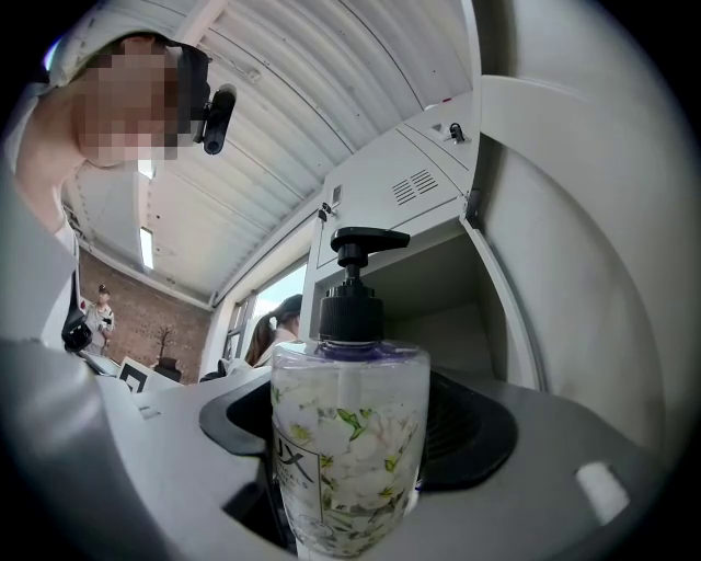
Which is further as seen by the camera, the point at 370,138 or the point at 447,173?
the point at 370,138

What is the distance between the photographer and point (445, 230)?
0.599 ft

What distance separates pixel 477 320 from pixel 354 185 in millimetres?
504

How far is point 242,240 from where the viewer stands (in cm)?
187.7

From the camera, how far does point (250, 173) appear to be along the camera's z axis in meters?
1.178

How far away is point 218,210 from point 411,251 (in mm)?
2102

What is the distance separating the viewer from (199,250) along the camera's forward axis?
1902 millimetres

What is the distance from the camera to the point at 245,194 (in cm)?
134.7

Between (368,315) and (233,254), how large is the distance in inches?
104.29

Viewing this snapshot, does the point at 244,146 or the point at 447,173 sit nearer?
the point at 447,173

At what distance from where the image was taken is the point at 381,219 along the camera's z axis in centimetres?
24.6

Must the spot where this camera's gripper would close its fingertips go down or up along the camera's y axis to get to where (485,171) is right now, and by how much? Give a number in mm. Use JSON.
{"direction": "up", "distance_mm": 148}

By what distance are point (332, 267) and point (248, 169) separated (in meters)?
1.560

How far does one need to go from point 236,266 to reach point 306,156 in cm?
203.8

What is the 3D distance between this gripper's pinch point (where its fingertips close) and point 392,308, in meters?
0.347

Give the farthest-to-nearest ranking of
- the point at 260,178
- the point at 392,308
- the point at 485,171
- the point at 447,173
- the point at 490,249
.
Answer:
the point at 260,178 > the point at 392,308 > the point at 447,173 > the point at 490,249 > the point at 485,171

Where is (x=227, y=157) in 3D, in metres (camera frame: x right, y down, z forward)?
(-1.042, -1.063, 1.001)

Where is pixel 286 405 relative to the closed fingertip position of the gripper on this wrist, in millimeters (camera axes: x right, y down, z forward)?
(-25, 7, -39)

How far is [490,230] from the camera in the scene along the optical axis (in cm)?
13.3

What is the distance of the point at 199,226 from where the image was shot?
156.4cm

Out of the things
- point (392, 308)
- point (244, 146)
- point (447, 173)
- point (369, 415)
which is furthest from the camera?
point (244, 146)

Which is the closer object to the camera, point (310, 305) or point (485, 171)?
point (485, 171)

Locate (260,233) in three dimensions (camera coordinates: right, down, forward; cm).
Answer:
(-109.8, -59.6, 181.8)

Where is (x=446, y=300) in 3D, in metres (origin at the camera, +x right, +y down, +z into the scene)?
(0.262, 0.049, 0.416)

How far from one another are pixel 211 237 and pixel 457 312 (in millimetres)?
2589

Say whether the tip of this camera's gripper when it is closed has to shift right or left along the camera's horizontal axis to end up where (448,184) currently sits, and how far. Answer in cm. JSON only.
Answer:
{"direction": "right", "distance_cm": 14.2}

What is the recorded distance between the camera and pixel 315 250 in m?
0.331
